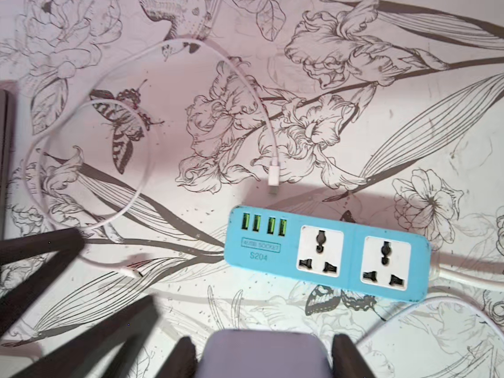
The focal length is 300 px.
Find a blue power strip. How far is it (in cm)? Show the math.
Location: (370, 260)
Opposite edges: (226, 235), (429, 271)
Apparent span = √((429 - 226)² + (271 - 235)²) = 206 px
Real span ≈ 15.9 cm
Distance = focal length · real span / apparent span = 300 · 15.9 / 206 = 23.2 cm
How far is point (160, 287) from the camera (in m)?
0.293
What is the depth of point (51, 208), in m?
0.323
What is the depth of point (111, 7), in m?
0.335
